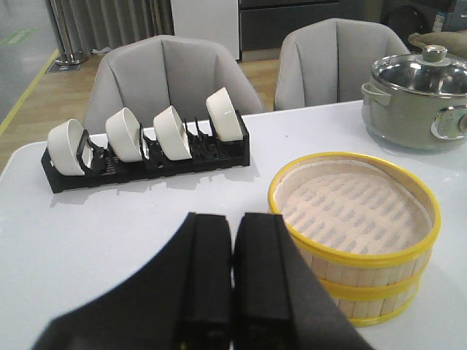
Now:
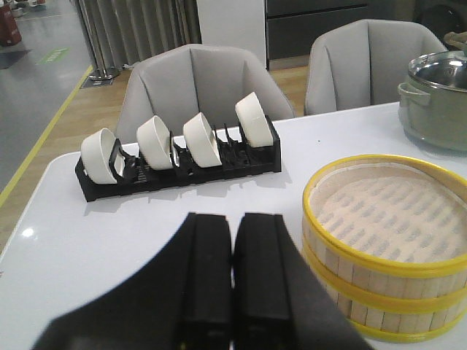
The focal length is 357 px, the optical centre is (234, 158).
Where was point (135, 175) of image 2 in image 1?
[103, 167]
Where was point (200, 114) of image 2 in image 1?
[171, 108]
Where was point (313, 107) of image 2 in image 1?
[282, 102]
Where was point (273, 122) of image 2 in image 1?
[243, 116]
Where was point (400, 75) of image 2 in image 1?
[366, 74]
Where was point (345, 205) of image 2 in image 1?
[307, 200]
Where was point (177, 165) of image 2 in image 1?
[147, 157]
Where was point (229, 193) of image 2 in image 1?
[198, 186]
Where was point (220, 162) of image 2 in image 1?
[189, 156]
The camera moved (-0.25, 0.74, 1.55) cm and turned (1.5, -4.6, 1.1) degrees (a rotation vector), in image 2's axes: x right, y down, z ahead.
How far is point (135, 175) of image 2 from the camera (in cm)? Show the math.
Same point in image 1: (103, 167)
Lens distortion: small
Without the rotation = (103, 167) rotated by (-1.5, 4.6, -1.1) degrees = (135, 178)
Shift in y = 178 - 175 = 3 px, too small to triangulate
Depth by eye ≈ 75.2 cm
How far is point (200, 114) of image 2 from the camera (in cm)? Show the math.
Same point in image 1: (171, 108)
Lens distortion: small
Without the rotation = (171, 108) rotated by (-1.5, 4.6, -1.1) degrees = (200, 119)
Shift in y = 119 - 114 = 5 px, too small to triangulate
Depth by eye ≈ 72.3 cm
